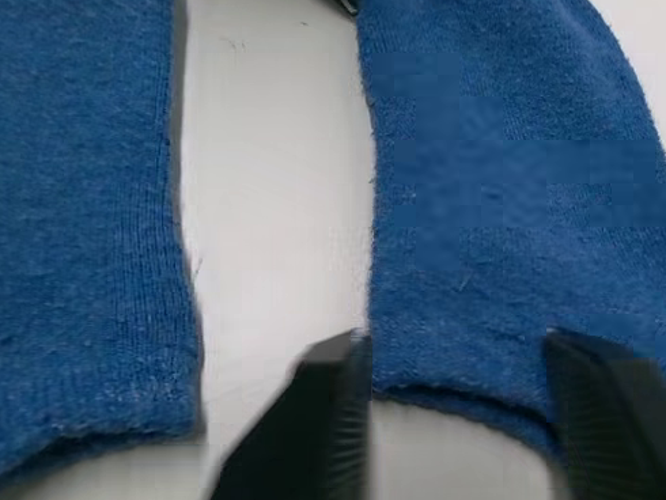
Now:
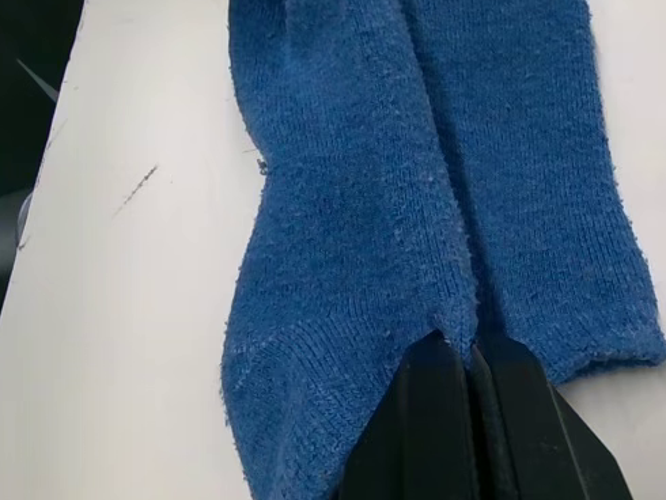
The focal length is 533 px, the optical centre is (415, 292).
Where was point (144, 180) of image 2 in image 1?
out of view
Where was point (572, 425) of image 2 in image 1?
on the gripper
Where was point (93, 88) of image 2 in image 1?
out of view
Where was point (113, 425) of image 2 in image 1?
out of view
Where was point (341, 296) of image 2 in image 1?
out of view
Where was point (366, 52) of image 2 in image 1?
out of view
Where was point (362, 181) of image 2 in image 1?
out of view
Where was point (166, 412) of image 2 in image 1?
out of view
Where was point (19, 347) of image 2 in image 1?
out of view
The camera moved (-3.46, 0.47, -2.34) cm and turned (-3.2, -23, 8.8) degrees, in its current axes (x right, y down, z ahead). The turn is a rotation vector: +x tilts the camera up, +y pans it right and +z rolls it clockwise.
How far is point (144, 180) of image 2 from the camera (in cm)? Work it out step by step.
Match in image 1: out of view, so can't triangulate
Estimated depth ≈ 16.8 cm
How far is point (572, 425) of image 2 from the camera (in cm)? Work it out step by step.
Match in image 1: it moves with the camera, so can't triangulate
Estimated depth ≈ 7.0 cm
